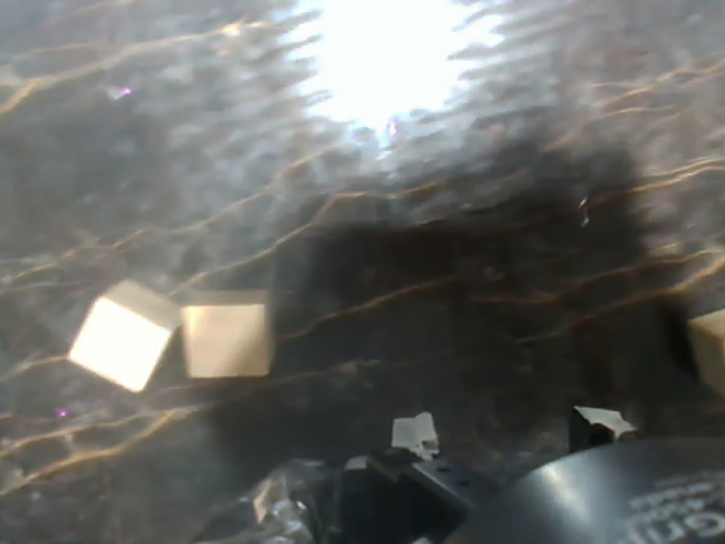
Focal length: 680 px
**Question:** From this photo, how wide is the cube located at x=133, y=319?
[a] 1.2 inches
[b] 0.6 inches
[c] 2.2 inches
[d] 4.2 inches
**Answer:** [a] 1.2 inches

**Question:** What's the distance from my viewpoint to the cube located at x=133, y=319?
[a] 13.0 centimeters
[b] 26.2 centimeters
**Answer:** [b] 26.2 centimeters

